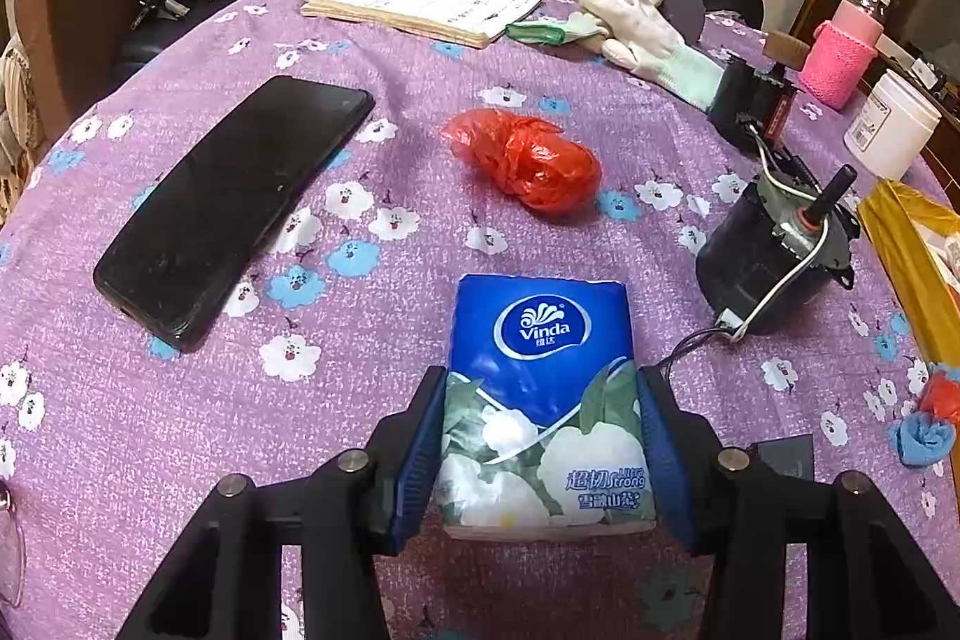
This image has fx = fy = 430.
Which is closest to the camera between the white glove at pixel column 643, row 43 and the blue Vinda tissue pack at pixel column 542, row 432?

blue Vinda tissue pack

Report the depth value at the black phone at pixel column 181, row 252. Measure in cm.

12.8

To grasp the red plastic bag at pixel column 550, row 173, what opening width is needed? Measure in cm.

3.8

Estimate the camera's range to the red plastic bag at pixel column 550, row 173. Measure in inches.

6.9

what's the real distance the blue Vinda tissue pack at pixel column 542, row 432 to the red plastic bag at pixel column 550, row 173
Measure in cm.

10.9

